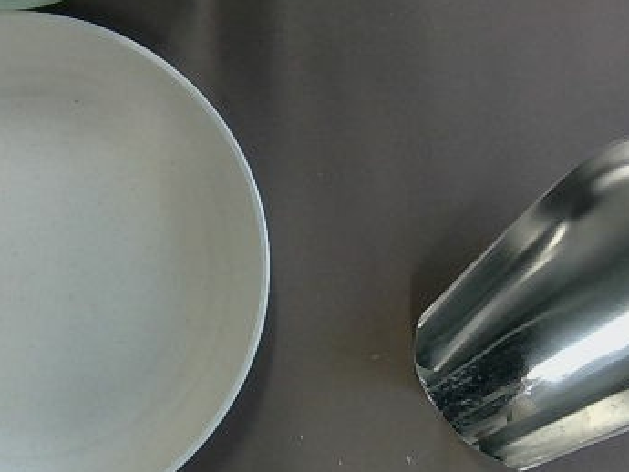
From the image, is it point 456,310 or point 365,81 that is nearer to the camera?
point 456,310

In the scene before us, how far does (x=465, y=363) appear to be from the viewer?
0.330 meters

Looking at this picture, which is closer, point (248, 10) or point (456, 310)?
point (456, 310)

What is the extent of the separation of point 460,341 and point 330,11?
0.484 feet

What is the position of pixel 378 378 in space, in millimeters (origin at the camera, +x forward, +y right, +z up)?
(341, 26, -58)

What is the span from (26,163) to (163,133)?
5.8 cm

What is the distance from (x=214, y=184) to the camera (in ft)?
1.131

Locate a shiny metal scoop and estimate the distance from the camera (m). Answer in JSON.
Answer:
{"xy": [615, 303], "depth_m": 0.316}

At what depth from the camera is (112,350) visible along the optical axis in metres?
0.347

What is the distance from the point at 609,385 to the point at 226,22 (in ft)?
0.702

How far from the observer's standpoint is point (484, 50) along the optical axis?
352 mm

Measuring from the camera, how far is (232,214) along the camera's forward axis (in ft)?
1.120

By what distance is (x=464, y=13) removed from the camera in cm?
35.4

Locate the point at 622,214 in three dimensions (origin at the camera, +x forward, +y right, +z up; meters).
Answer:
(0.313, 0.116, 0.008)

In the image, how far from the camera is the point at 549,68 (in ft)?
1.147

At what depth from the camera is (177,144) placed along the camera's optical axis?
350 mm

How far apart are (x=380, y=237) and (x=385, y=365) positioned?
0.052 metres
